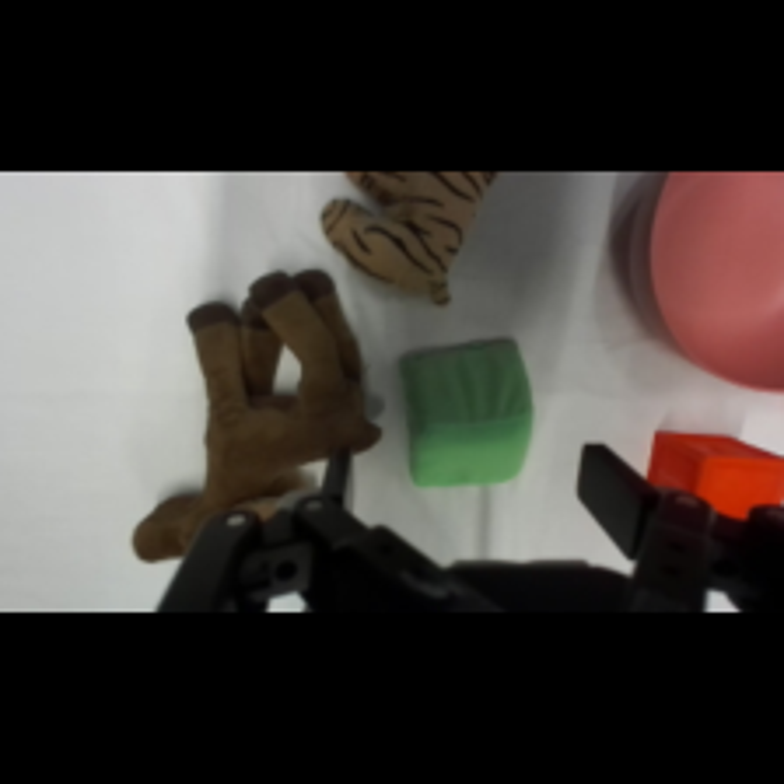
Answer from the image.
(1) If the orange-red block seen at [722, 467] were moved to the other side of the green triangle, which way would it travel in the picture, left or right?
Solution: left
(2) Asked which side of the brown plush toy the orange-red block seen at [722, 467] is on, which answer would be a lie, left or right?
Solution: left
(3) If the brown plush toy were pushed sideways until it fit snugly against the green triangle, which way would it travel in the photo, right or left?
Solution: right
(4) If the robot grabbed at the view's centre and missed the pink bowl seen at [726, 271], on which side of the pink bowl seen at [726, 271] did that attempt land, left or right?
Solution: left
